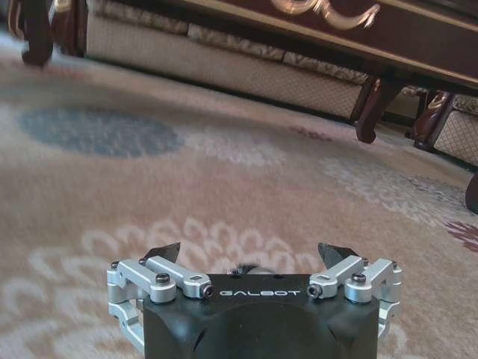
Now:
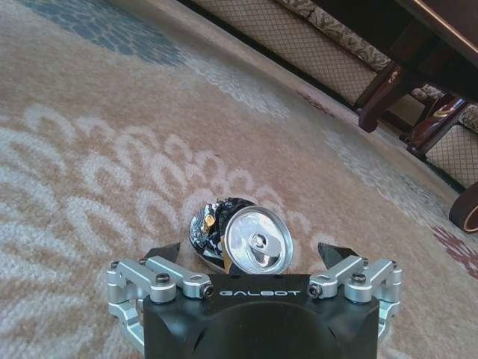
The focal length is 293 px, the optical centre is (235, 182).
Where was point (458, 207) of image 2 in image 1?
[470, 194]
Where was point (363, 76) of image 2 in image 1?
[349, 92]
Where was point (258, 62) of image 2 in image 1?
[249, 112]
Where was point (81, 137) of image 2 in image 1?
[122, 245]
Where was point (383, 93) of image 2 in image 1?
[370, 104]
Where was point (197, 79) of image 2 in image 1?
[198, 155]
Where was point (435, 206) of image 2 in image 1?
[450, 200]
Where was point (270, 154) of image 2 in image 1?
[273, 205]
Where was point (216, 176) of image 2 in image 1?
[229, 243]
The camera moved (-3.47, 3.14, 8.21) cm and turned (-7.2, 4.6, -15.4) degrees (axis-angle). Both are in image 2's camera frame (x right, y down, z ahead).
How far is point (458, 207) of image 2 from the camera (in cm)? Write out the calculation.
Same point in image 1: (470, 194)
Lens distortion: small
Without the rotation = (470, 194) rotated by (7.2, -4.6, 15.4) degrees = (426, 213)
Disparity in x = 426 - 458 = -32 px
Pixels from centre = 426 - 235 = 191 px
Depth = (focal length * move right - pixels from centre * move ahead) / disparity = (293 * (-3.47) - 191 * 8.21) / (-32) = (-1016.71 - 1568.11) / (-32) = -2584.82 / (-32) = 80.8 cm
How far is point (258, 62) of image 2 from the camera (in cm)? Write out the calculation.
Same point in image 1: (249, 112)
Lens distortion: small
Without the rotation = (249, 112) rotated by (7.2, -4.6, 15.4) degrees = (250, 76)
Disparity in y = 76 - 62 = 14 px
Pixels from centre = 76 - 182 = -106 px
Depth = (focal length * move down - pixels from centre * move ahead) / disparity = (293 * 3.14 - (-106) * 8.21) / 14 = (920.02 - (-870.26)) / 14 = 1790.28 / 14 = 127.9 cm
